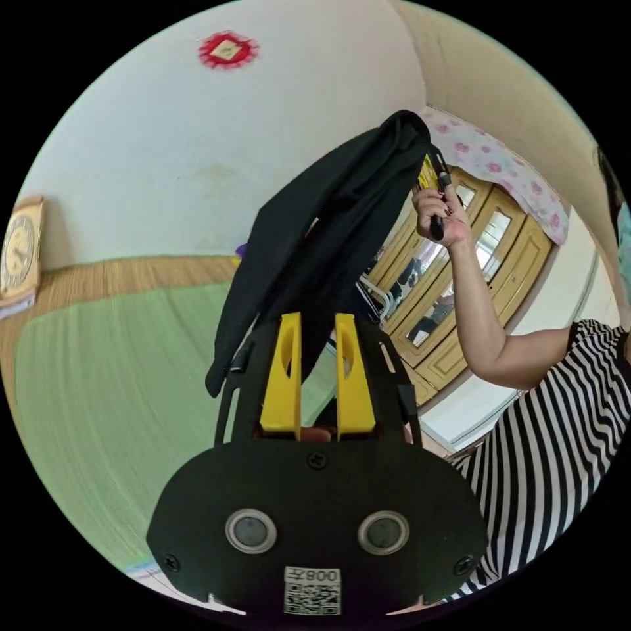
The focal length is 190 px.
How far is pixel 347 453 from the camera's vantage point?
0.049 m

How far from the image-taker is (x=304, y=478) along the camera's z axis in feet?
0.139
